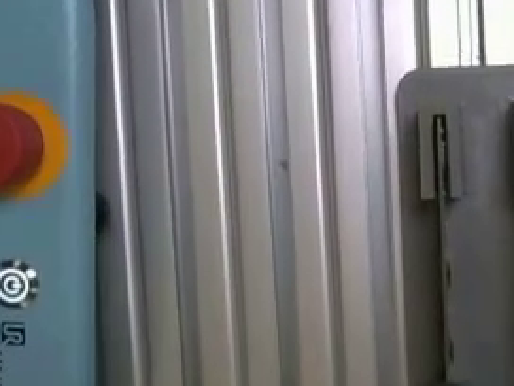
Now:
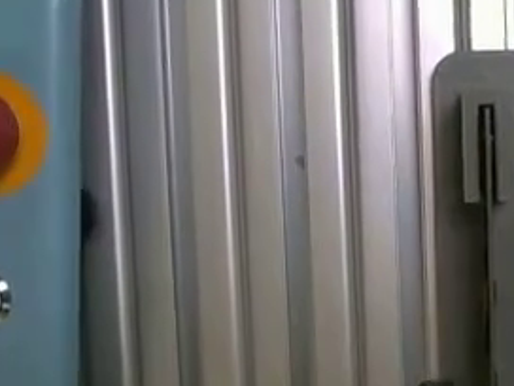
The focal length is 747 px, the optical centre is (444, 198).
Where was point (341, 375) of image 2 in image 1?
[321, 350]
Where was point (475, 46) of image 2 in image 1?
[433, 63]
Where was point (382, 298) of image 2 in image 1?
[356, 282]
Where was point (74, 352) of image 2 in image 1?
[92, 330]
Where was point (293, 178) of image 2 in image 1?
[278, 180]
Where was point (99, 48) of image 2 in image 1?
[109, 69]
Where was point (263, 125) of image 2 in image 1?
[251, 134]
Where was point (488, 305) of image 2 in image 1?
[446, 287]
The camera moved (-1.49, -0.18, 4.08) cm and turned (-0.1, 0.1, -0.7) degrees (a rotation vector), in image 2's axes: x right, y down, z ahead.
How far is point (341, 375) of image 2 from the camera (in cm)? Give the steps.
Same point in image 1: (321, 350)
Lens distortion: small
With the camera's turn undone = (321, 350) rotated by (0.1, -0.1, 0.7) degrees = (318, 347)
Disparity in y = 347 - 375 = -28 px
Pixels from centre = 347 - 198 = 149 px
Depth = (focal length × move down - pixels from centre × move ahead) / disparity = (747 × (-0.18) - 149 × 4.08) / (-28) = (-134.46 - 607.92) / (-28) = -742.38 / (-28) = 26.5 cm
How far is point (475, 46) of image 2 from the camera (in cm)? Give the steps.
Same point in image 1: (433, 63)
Lens distortion: small
With the camera's turn undone = (433, 63) rotated by (0.1, -0.1, 0.7) degrees = (433, 62)
Disparity in x = 433 - 475 = -42 px
Pixels from centre = 433 - 444 = -11 px
Depth = (focal length × move right - pixels from centre × move ahead) / disparity = (747 × (-1.49) - (-11) × 4.08) / (-42) = (-1113.03 - (-44.88)) / (-42) = -1068.15 / (-42) = 25.4 cm
